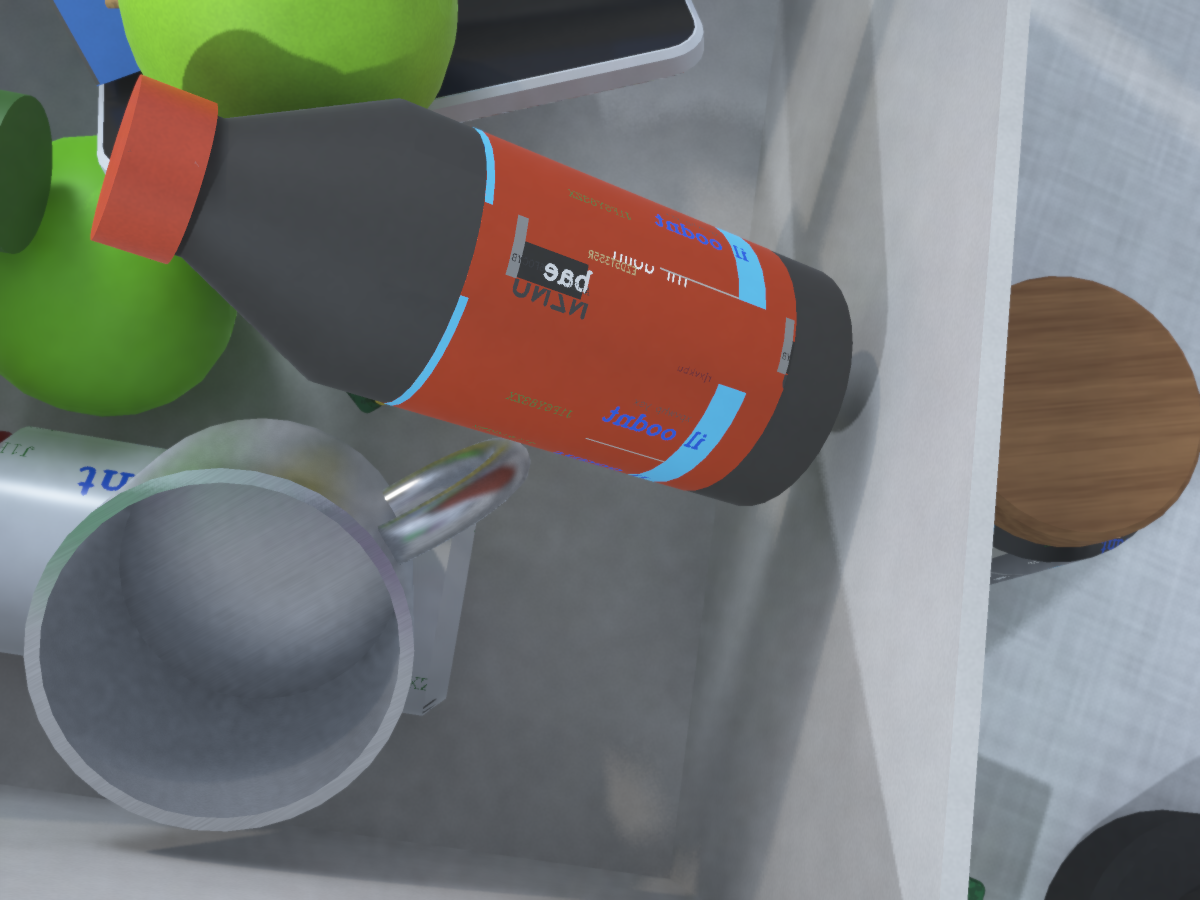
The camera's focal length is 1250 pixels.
Find the distance between the mug at <244, 619> and the camera.
Close to 33.2 centimeters.

The bottle at <490, 286> — depth?
I'd estimate 22.0 centimeters.

If I'm looking through this camera, how far away is the surface at <218, 848>?
29.9 centimeters.

